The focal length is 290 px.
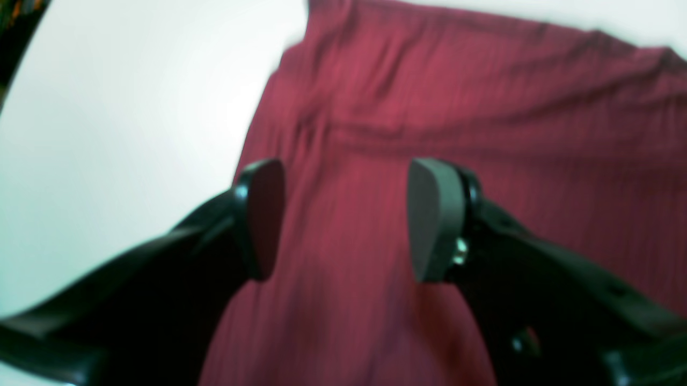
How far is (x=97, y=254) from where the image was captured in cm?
21.2

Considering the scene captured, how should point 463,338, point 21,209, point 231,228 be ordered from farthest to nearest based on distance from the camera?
1. point 21,209
2. point 463,338
3. point 231,228

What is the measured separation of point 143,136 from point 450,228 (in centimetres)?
26.0

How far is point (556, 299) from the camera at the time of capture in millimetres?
57

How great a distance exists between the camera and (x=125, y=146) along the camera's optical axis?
9.35 inches

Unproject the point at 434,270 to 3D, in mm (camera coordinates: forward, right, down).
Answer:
(86, 25, 22)

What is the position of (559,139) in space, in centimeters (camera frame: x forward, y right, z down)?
(19.1, 13.8, -3.7)

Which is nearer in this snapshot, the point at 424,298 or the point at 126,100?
the point at 424,298

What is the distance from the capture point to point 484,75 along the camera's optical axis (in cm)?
21.2

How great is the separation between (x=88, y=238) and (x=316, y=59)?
0.223 m

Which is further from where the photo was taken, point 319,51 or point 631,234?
point 319,51

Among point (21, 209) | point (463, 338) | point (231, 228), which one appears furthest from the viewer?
point (21, 209)

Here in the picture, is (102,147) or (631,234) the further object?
(102,147)

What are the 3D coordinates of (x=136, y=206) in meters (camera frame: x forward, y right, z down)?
(0.220, -0.162, 0.008)

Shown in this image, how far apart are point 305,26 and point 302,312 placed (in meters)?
0.226

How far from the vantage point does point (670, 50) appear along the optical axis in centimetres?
19.6

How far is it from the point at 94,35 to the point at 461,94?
35.1 centimetres

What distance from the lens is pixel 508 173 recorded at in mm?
190

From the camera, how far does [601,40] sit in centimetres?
20.6

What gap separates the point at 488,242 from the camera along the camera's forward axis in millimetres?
76

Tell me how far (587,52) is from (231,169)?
0.888 ft

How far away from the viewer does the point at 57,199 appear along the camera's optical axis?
0.759 feet

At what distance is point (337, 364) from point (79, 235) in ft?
0.707
